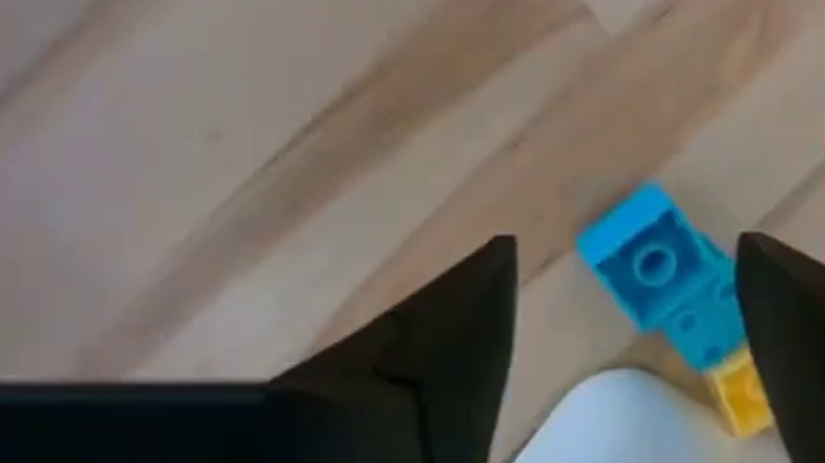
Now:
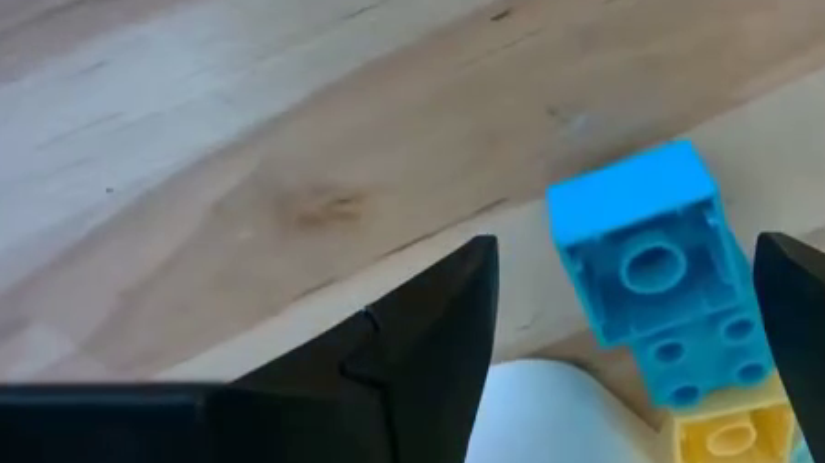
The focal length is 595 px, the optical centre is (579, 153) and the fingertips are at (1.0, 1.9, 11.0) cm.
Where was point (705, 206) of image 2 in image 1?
[671, 214]
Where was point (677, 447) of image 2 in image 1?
[725, 401]
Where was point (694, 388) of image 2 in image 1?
[716, 347]
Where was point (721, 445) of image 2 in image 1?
[756, 391]
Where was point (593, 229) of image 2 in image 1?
[610, 249]
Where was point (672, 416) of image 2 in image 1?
[711, 374]
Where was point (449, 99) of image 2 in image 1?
[500, 202]
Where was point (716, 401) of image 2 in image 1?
[736, 353]
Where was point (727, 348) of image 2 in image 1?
[725, 309]
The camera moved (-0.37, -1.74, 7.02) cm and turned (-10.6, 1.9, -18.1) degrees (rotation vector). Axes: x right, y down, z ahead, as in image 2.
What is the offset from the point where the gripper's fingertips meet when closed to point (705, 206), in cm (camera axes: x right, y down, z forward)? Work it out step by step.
Same point in image 1: (671, 214)
Lens distortion: small
Corrected for the turn = (671, 214) rotated by (10.6, -1.9, 18.1) degrees = (645, 128)
Shift in y = 128 − 206 = -78 px
Pixels from centre = 128 − 153 = -25 px
Depth = (focal length × move down − pixels from centre × move ahead) / shift = (595 × (-1.74) − (-25) × 7.02) / (-78) = (-1035.3 − (-175.5)) / (-78) = -859.8 / (-78) = 11.0 cm
Right of the camera = (x − centre x) × depth / focal length = (705 − 579) × 11.0 / 595 = 2.3 cm
Down from the camera = (y − centre y) × depth / focal length = (206 − 153) × 11.0 / 595 = 1.0 cm
Offset = (right, down, depth) − fingertips = (2.3, 1.0, 11.0) − (1.0, 1.9, 11.0) = (1.3, -0.9, 0.0) cm
If I closed now, would that point be between the fingertips? yes
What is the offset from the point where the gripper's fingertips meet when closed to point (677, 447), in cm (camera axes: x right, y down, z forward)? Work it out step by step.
Same point in image 1: (725, 401)
Lens distortion: small
Corrected for the turn = (725, 401) rotated by (10.6, -1.9, 18.1) degrees = (634, 308)
Shift in y = 308 − 447 = -139 px
Pixels from centre = 308 − 153 = 155 px
Depth = (focal length × move down − pixels from centre × move ahead) / shift = (595 × (-1.74) − 155 × 7.02) / (-139) = (-1035.3 − 1088.1) / (-139) = -2123.4 / (-139) = 15.3 cm
Right of the camera = (x − centre x) × depth / focal length = (677 − 579) × 15.3 / 595 = 2.5 cm
Down from the camera = (y − centre y) × depth / focal length = (447 − 153) × 15.3 / 595 = 7.6 cm
Offset = (right, down, depth) − fingertips = (2.5, 7.6, 15.3) − (1.0, 1.9, 11.0) = (1.5, 5.7, 4.3) cm
If I closed now, would that point be between the fingertips? no
